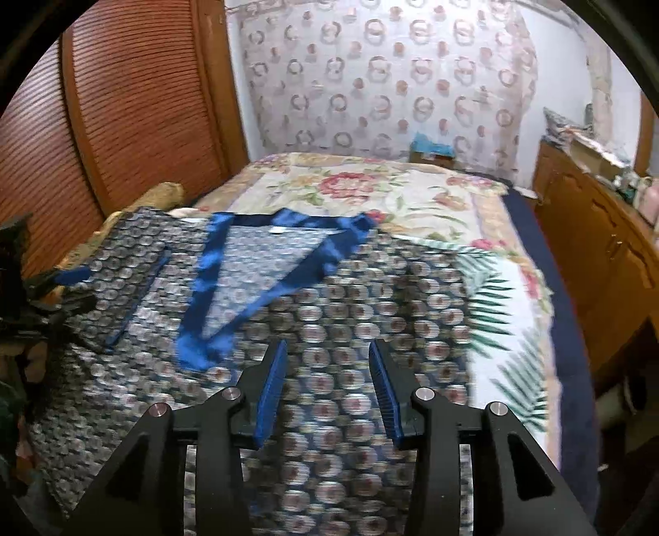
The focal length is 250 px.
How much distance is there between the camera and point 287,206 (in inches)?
35.98

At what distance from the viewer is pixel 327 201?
0.924 meters

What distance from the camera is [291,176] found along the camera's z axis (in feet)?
3.673

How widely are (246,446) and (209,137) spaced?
4.421ft

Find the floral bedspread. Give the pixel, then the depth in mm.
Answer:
(412, 194), 933 mm

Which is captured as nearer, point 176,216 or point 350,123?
point 176,216

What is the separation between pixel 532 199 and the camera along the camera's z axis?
54.11 inches

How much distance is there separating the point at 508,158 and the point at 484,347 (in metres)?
1.900

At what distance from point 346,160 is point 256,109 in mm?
1198

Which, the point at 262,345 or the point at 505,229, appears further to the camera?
the point at 505,229

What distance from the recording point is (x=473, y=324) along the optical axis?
0.210 meters

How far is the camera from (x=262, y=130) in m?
1.893

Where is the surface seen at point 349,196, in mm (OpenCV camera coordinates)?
(79, -328, 941)

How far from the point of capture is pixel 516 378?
166 millimetres

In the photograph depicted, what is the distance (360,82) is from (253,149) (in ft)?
3.656

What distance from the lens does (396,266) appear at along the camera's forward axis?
0.246m

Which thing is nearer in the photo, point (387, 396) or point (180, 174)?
point (387, 396)

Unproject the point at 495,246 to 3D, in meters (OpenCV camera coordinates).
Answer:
(0.524, -0.114, 0.681)
